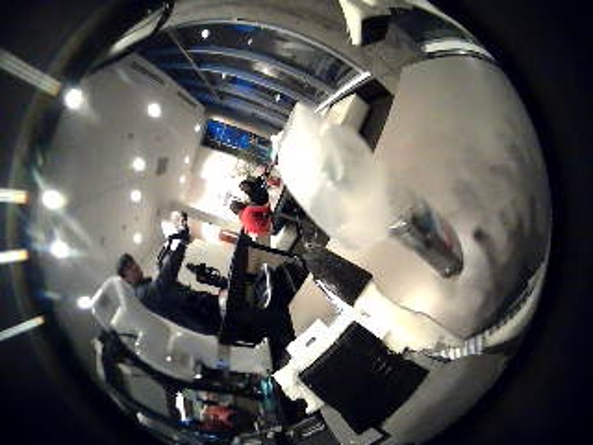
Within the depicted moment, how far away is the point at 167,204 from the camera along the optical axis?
4180 millimetres

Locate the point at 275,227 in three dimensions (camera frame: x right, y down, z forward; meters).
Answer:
(-0.293, 0.113, 1.966)

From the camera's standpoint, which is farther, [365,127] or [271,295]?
[365,127]

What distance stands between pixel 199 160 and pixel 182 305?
6309 mm

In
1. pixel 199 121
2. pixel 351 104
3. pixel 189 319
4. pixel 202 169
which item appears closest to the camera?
pixel 189 319

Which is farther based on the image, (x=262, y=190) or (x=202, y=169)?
(x=202, y=169)

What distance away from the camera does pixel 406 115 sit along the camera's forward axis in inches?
8.91

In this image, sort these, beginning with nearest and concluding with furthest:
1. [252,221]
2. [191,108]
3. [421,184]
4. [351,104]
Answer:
[421,184] → [351,104] → [252,221] → [191,108]

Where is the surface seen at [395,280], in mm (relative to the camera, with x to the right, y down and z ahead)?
(165, 102, 191)

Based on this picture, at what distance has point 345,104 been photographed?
1.260 meters

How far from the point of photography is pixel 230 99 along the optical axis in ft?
11.308

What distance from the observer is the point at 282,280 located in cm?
92.0

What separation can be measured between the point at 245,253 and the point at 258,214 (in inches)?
31.37

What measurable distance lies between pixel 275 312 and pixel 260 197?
1.758 metres

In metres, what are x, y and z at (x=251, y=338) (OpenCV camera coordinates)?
(-0.206, 0.548, 0.504)

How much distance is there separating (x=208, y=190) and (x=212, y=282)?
18.312 ft

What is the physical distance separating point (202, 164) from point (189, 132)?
1.510m

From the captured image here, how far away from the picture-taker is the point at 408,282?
169 millimetres

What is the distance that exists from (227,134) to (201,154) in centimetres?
141.3

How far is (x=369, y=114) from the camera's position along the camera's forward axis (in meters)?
1.298

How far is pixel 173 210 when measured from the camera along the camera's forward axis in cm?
466.5

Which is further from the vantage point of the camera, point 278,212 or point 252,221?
point 252,221

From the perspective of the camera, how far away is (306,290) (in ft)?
1.357
